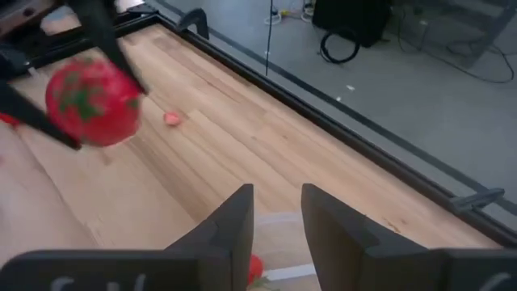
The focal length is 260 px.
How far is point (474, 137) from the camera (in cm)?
170.4
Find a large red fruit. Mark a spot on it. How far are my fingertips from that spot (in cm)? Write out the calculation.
Where the fingertips would meet: at (282, 191), depth ≈ 10.9 cm
Large red fruit: at (92, 94), depth ≈ 14.0 cm
Forward = object depth - fingertip depth = 14.0 - 10.9 = 3.1 cm
Right of the fingertips ≈ -9.9 cm
Down from the fingertips ≈ -4.7 cm
Straight-line distance = √(forward² + right² + down²) = √(3.1² + (-9.9)² + (-4.7)²) = 11.4 cm
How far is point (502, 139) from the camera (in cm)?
170.6
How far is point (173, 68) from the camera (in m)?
0.580
